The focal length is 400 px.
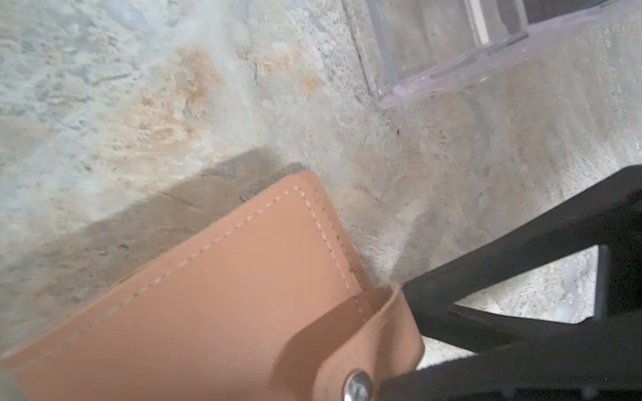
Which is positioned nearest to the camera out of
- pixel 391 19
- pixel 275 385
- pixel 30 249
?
pixel 30 249

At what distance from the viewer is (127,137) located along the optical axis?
98 millimetres

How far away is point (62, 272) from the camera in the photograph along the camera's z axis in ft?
0.290

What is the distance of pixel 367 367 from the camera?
117 millimetres

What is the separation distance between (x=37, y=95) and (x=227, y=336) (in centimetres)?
6.5

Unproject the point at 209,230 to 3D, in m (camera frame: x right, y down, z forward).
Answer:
(-0.028, 0.007, 0.102)

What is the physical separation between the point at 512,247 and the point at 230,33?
0.302 feet

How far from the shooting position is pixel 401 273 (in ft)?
0.440

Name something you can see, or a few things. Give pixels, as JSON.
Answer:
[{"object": "clear box", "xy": [409, 6]}]

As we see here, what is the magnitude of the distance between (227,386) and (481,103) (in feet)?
0.449

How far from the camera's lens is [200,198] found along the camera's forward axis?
0.104m

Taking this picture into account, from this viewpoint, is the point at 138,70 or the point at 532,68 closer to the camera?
the point at 138,70

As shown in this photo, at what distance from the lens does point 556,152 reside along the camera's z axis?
19.1 cm

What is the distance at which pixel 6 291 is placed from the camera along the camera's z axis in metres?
0.083

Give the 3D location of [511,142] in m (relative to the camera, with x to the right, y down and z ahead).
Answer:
(0.083, -0.023, 0.173)

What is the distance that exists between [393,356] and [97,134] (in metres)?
0.097

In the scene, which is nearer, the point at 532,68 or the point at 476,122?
the point at 476,122

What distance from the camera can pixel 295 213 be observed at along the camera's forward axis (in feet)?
0.378
